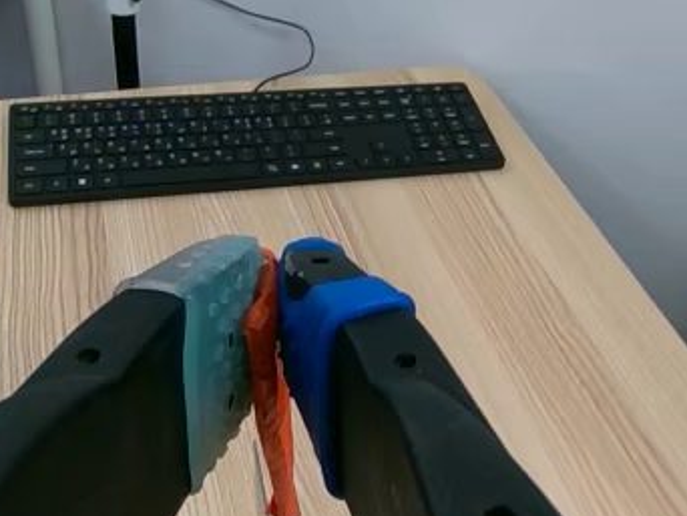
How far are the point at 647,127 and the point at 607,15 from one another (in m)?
0.126

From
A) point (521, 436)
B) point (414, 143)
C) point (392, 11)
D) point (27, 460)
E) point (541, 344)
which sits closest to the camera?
point (27, 460)

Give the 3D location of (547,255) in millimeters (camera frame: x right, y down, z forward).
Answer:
(167, -2, 644)

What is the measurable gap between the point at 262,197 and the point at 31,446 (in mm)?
586

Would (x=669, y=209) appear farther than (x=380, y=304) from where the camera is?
Yes

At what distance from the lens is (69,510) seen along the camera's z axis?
0.077 metres

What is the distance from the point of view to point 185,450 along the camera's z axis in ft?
0.346

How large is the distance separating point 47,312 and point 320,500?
9.12 inches

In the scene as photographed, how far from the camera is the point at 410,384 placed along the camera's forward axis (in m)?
0.084

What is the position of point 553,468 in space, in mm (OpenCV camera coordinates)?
(134, 135, 503)

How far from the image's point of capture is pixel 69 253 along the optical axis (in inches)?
22.94

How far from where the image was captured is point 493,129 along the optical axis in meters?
0.760

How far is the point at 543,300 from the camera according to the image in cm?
60.8

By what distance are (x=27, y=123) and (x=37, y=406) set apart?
63.9cm

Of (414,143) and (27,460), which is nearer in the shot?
(27,460)

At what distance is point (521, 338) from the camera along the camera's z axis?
1.897ft

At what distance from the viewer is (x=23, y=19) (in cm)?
102.2
